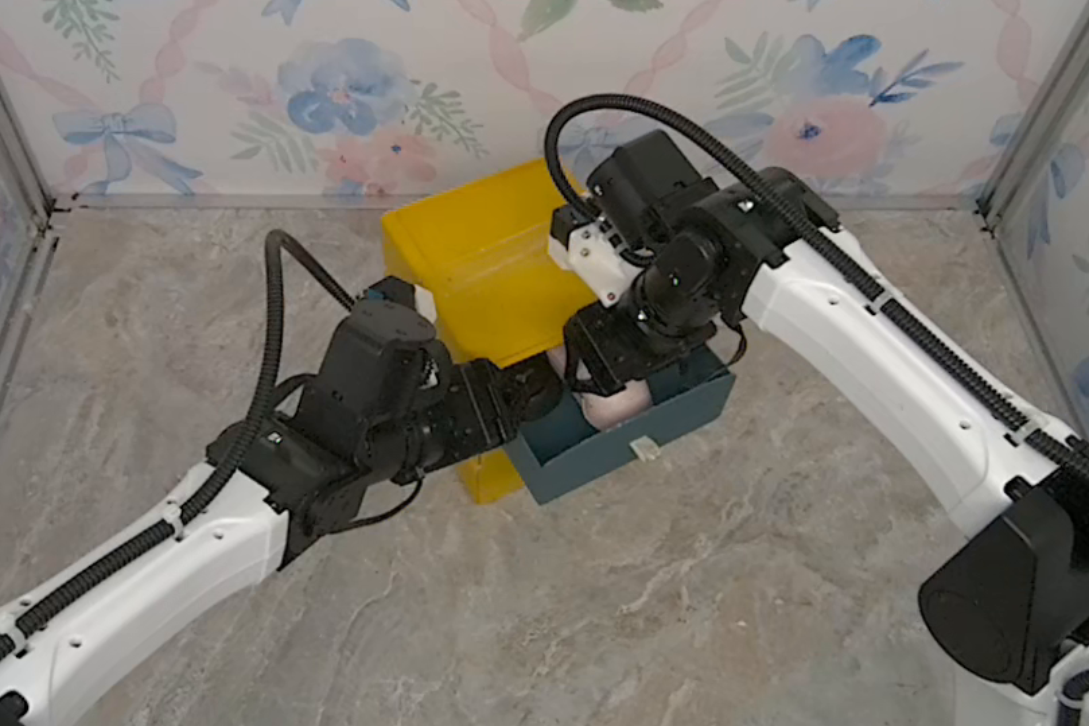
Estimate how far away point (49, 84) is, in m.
1.14
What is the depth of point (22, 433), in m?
1.04
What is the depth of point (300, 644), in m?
0.90
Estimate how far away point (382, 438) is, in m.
0.67
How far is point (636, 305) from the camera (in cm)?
72.0
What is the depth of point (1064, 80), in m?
1.10
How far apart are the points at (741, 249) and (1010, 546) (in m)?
0.20
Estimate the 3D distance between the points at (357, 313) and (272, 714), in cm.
41.8
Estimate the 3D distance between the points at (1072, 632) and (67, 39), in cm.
104.9
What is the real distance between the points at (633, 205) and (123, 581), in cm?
39.6
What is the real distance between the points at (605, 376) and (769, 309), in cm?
18.4
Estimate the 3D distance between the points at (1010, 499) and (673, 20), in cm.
71.4
